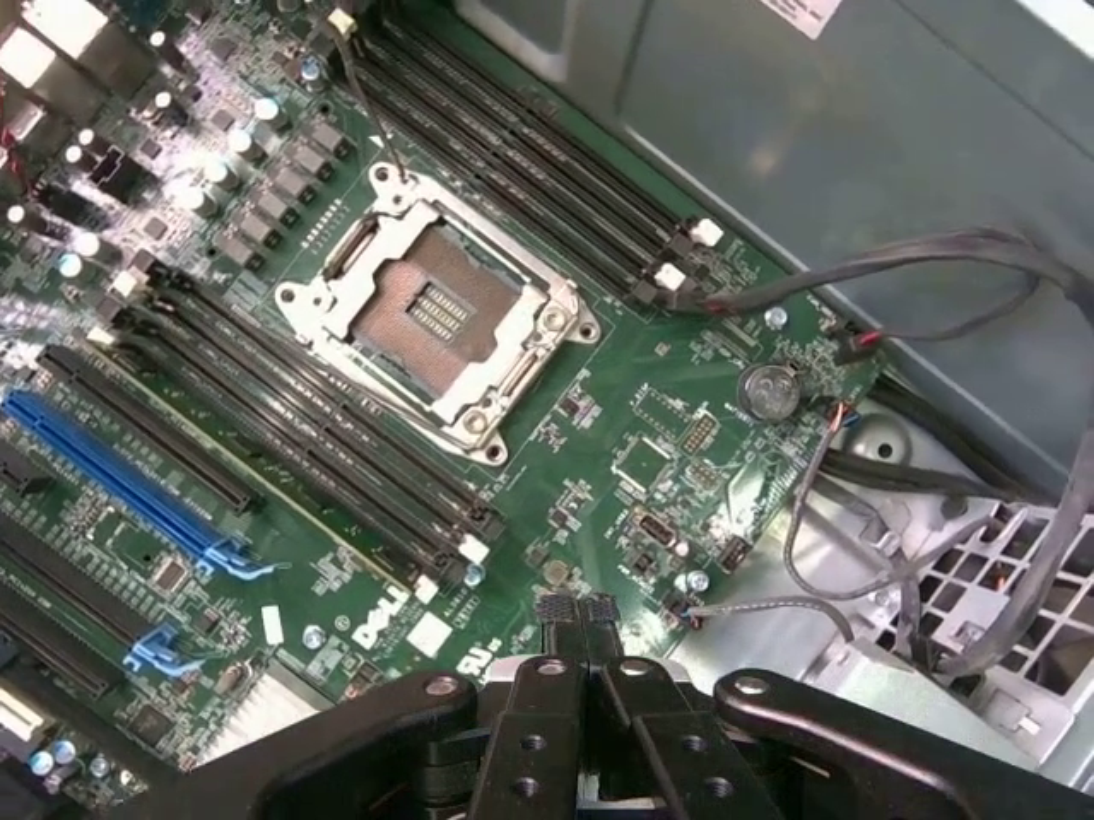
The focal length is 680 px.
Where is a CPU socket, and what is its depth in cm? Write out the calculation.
Position in the image: (431, 308)
Opposite edges: (342, 240), (528, 385)
Size in pixels = √((528 - 342)² + (385 - 240)²) = 236 px
Real size ≈ 8.4 cm
Depth = focal length · real size / size in pixels = 680 · 8.4 / 236 = 24.2 cm
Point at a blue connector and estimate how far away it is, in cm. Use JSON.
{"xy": [154, 650], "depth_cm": 22.7}
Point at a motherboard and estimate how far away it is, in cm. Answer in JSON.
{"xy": [359, 385], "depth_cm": 23.3}
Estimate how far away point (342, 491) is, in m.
0.241
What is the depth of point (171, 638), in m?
0.241
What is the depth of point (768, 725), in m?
0.095
